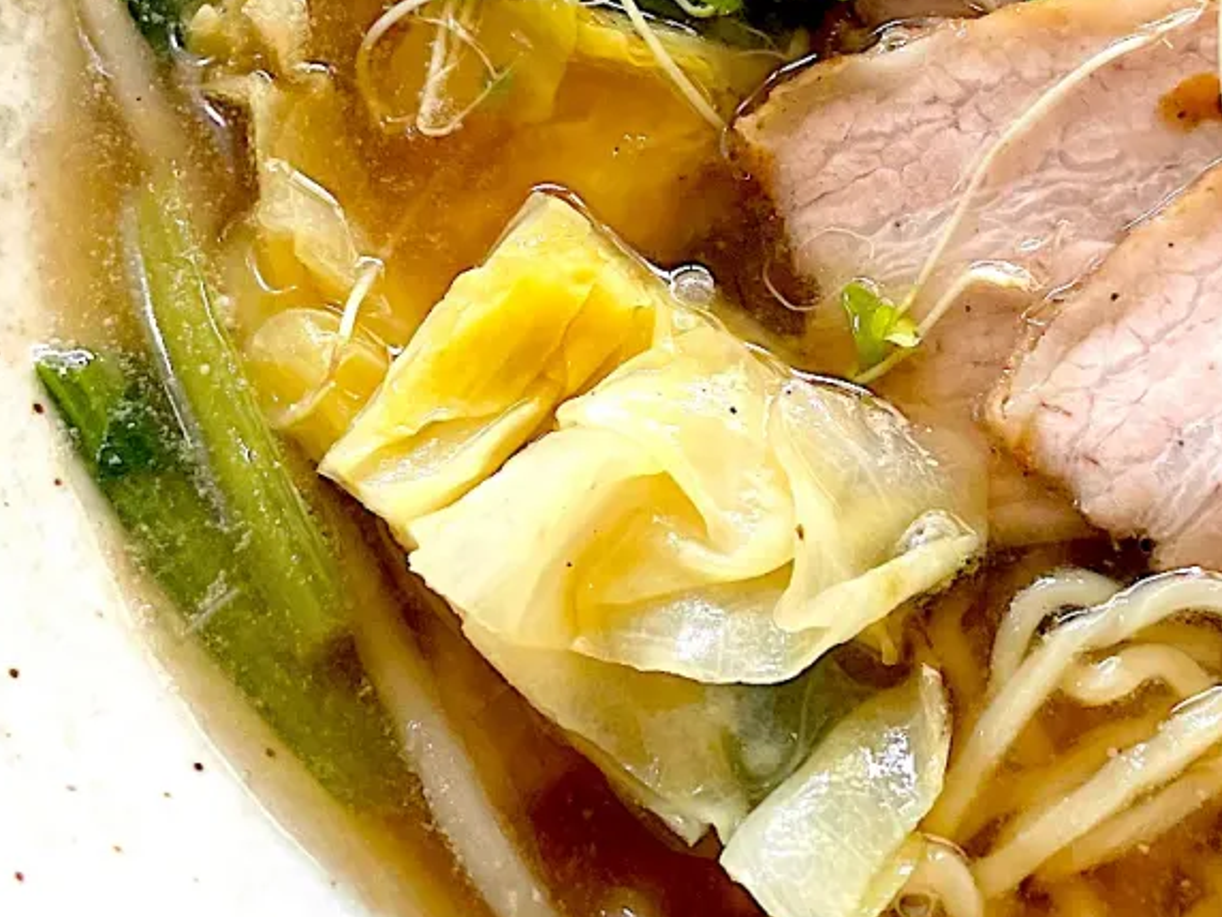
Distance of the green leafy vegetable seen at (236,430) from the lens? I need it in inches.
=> Close to 10.8 inches.
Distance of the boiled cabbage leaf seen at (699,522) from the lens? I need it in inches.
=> Close to 10.6 inches.
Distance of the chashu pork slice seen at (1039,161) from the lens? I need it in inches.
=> Close to 11.5 inches.
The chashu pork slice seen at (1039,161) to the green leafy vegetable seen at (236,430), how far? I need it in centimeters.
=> 7.9 centimeters or so.
